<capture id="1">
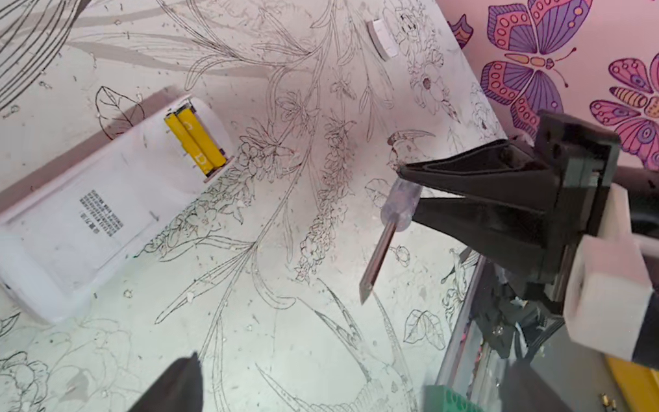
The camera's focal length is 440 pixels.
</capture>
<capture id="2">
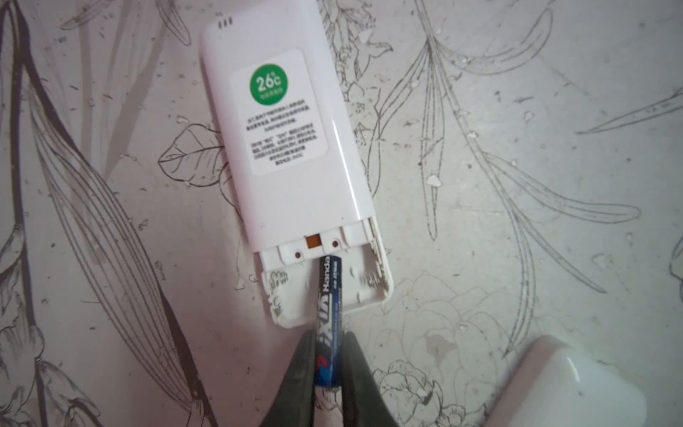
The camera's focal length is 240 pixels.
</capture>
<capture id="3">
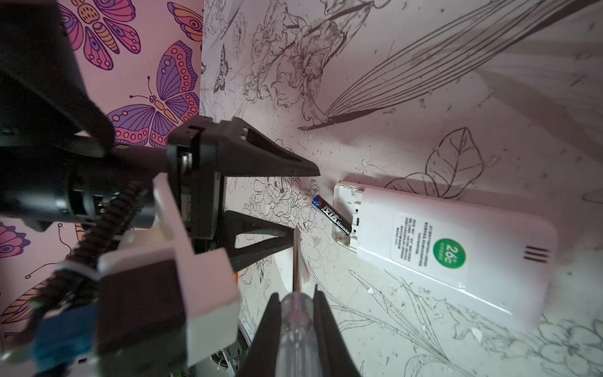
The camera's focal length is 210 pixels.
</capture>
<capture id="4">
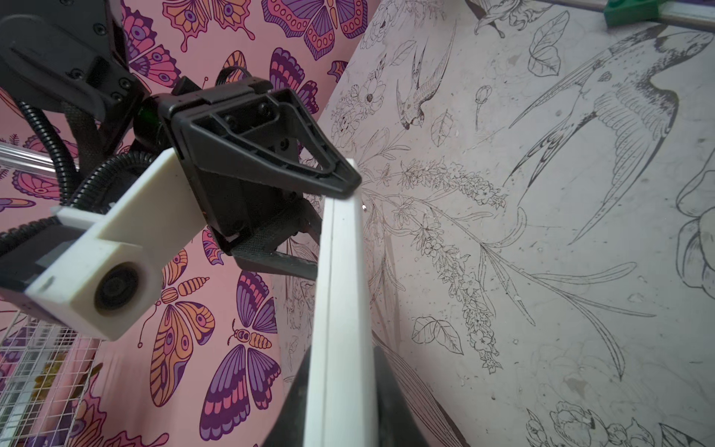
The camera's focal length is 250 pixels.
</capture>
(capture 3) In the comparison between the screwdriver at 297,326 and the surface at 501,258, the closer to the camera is the screwdriver at 297,326.
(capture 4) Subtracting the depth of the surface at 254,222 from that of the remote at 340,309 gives -4.0 in.
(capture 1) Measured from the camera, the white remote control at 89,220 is 9.4 in away.
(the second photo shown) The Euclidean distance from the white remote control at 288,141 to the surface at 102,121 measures 4.1 in.
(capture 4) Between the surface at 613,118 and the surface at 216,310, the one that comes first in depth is the surface at 613,118.
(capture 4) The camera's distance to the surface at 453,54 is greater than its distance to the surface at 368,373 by 11.7 in.
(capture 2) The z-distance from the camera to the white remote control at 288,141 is 3.8 in.
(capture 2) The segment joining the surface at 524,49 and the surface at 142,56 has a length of 7.1 in.
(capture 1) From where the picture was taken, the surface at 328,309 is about 14.2 in away.
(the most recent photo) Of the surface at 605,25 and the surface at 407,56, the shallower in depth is the surface at 605,25.
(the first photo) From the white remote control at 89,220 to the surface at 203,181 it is 2.7 in.
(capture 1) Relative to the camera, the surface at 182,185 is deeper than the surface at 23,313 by 2.0 in.
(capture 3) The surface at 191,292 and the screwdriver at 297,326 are 1.6 in apart.
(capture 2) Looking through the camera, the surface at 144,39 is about 4.8 in away.
